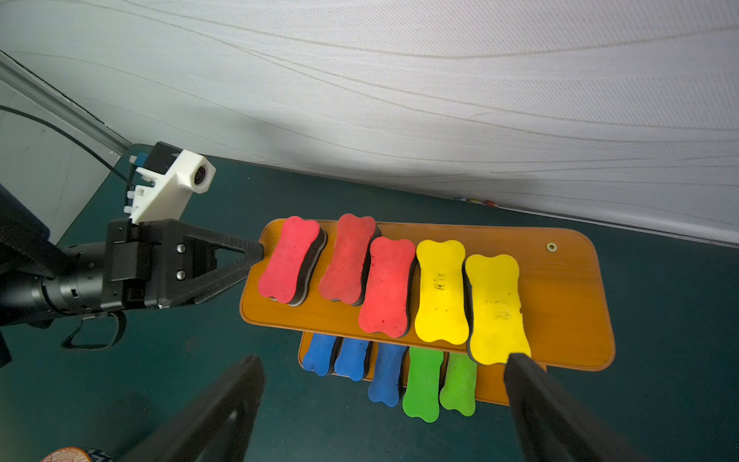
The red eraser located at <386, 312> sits 3.8 inches from the gripper's fingertips.
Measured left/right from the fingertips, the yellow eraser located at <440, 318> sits 1.6 inches right.
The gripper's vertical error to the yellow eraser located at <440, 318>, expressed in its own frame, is 1.7 inches down.
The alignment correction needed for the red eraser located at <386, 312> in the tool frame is 0.2 inches right and 2.0 inches down.
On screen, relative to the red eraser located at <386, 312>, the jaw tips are lower.
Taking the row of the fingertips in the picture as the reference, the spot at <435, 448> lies below it.
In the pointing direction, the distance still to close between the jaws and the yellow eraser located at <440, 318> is 2.8 inches.
